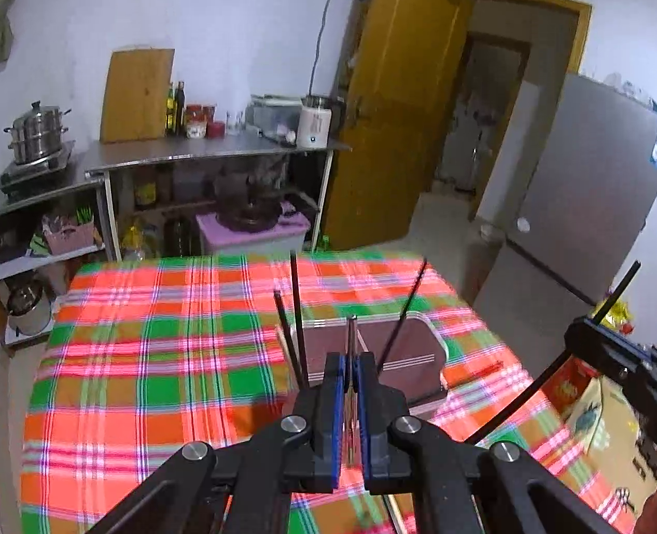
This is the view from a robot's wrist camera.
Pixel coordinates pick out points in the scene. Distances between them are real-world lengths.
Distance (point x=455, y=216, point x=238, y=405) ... 3104 mm.
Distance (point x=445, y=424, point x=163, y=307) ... 450 mm.
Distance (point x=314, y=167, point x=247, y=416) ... 1483 mm.
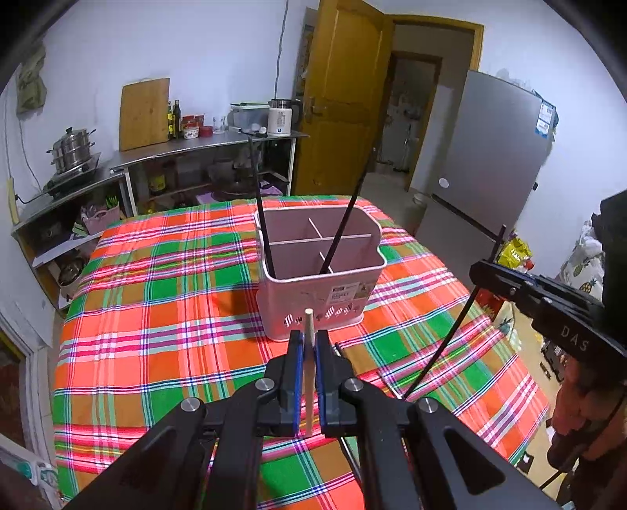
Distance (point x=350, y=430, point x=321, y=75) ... 1791 mm.
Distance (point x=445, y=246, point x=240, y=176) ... 1363 mm.
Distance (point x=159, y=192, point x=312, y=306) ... 1484 mm.
